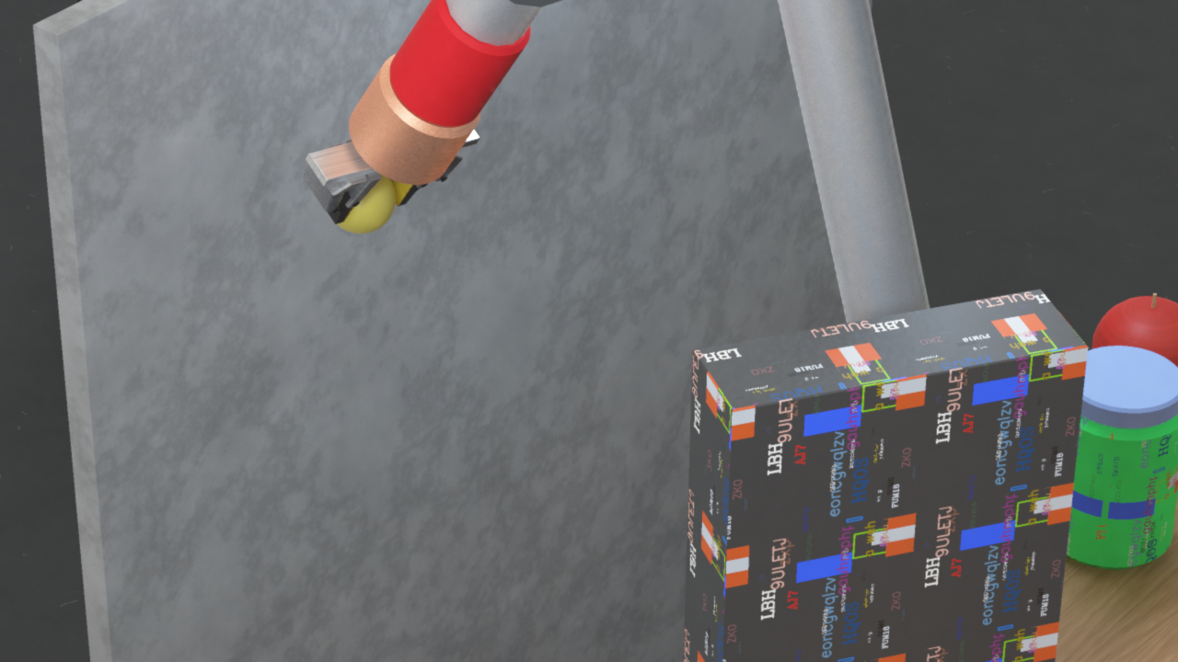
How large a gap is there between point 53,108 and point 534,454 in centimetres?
62.1

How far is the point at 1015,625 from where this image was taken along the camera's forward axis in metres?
1.862

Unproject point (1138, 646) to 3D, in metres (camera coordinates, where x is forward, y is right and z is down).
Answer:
(2.059, 0.332, 0.191)

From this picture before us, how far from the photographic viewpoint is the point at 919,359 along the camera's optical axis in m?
1.761

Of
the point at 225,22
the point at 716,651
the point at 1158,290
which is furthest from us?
the point at 1158,290

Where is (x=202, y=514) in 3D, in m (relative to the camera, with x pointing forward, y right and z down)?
(2.149, -0.244, 0.116)

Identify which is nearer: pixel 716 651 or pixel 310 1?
pixel 716 651

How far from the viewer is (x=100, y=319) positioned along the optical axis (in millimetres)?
2003

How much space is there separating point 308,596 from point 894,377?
2.128 ft

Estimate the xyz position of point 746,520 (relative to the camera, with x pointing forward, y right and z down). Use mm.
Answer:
(1762, 81, 98)

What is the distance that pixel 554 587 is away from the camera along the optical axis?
252.8 cm

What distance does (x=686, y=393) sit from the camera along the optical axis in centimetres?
258.4

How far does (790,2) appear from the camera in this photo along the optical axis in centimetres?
178.6

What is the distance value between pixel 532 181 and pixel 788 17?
54.4 centimetres

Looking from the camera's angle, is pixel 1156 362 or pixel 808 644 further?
pixel 1156 362

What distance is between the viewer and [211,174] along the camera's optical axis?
6.685 feet

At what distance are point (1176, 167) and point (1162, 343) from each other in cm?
195.3

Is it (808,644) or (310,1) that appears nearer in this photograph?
(808,644)

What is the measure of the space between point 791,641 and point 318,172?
36.2cm

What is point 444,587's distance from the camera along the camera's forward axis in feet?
7.899

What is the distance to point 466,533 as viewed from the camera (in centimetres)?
240.5

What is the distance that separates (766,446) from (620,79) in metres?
0.666

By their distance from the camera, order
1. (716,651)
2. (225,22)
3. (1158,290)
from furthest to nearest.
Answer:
(1158,290) → (225,22) → (716,651)
